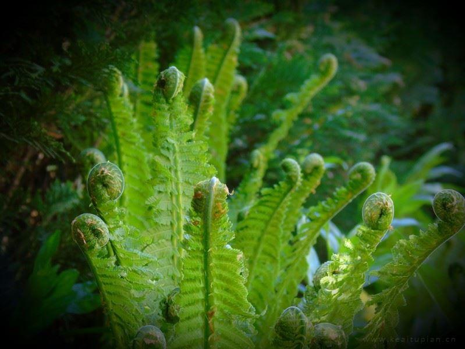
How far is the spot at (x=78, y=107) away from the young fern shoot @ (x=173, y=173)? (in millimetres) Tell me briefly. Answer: Around 204 mm, point to point.
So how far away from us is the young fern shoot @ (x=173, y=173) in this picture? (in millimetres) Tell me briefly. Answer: 582 mm or so.
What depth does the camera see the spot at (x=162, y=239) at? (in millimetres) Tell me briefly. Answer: Approximately 596 mm.
